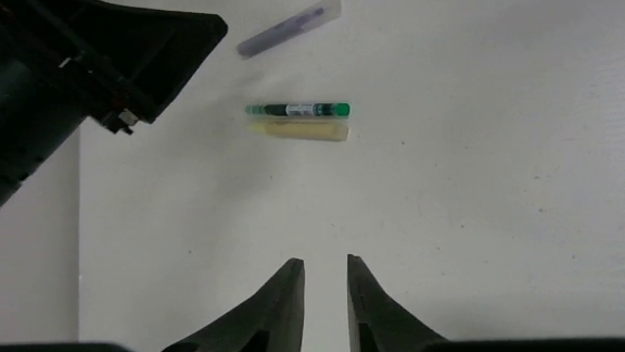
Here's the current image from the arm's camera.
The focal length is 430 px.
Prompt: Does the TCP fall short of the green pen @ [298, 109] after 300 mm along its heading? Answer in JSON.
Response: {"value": false}

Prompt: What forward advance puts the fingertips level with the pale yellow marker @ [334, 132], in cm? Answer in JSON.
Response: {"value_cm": 16.3}

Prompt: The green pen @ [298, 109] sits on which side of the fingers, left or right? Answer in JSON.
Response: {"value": "left"}

